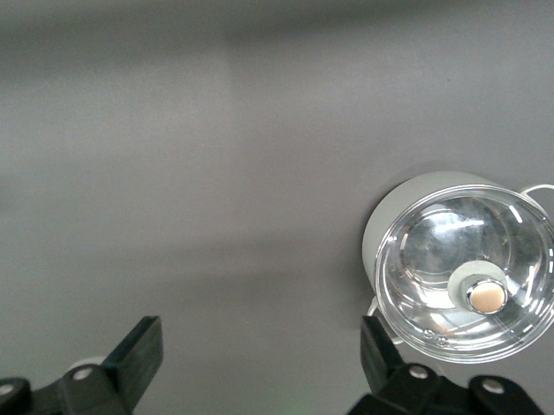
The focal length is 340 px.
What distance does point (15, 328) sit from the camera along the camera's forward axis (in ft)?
2.386

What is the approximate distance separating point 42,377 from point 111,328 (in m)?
0.222

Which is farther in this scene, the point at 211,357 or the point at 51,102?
the point at 211,357

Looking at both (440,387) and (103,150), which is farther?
(103,150)

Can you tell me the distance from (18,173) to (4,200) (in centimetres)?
6.7

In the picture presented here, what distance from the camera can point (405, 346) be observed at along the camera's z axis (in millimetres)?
627

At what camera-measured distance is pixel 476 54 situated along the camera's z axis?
1.685 ft

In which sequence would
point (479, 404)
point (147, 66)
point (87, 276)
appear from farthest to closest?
point (87, 276)
point (147, 66)
point (479, 404)

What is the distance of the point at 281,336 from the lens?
655mm

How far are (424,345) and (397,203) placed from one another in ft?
0.661

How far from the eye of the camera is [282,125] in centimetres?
57.1

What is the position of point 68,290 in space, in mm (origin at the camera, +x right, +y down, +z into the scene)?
(-425, 170, 691)

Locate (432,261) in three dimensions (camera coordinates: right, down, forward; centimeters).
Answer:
(25.0, 8.8, 54.8)

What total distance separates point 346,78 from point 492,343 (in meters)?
0.445

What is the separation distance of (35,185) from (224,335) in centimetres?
46.5

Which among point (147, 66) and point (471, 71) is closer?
point (471, 71)

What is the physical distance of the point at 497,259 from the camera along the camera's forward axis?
1.722ft

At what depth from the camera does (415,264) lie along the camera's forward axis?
0.553 m

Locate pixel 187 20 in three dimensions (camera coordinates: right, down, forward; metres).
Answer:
(-0.145, -0.304, 0.553)

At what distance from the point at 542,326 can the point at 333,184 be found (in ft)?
1.147

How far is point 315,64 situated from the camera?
544mm

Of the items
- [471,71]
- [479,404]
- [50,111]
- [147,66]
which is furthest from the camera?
[50,111]

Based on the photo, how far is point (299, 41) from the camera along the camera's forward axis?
540 millimetres
